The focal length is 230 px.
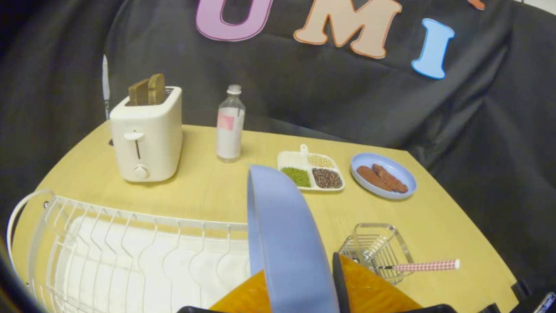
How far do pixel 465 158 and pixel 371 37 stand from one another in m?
0.844

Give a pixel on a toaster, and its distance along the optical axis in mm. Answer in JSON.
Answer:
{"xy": [146, 133], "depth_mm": 373}

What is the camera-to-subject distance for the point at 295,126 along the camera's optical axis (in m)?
0.923

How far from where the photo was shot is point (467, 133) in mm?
871

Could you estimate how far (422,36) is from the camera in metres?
0.662

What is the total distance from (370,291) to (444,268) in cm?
17.8

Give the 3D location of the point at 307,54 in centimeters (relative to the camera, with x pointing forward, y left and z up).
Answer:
(75.2, -9.3, 43.3)

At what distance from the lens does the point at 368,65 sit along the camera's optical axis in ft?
2.510

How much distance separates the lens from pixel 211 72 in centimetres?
78.3

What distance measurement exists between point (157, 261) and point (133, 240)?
0.067 metres

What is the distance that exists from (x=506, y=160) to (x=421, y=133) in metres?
0.467

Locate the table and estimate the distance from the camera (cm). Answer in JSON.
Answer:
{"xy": [203, 188], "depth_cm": 46.7}

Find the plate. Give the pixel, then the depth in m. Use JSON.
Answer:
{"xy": [293, 271], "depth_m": 0.078}

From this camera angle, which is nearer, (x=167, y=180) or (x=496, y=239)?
(x=167, y=180)

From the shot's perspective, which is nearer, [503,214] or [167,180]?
[167,180]

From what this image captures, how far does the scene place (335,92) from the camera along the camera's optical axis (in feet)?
2.737

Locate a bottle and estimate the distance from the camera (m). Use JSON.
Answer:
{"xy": [230, 122], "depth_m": 0.507}

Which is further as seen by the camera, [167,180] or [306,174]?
[306,174]

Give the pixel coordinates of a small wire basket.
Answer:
(373, 247)

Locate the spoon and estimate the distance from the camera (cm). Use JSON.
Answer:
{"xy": [420, 266], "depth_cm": 19.6}

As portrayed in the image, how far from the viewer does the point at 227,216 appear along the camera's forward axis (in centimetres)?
41.2

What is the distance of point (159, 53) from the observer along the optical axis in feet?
2.318

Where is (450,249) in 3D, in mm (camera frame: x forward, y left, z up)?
(370, -398, -253)
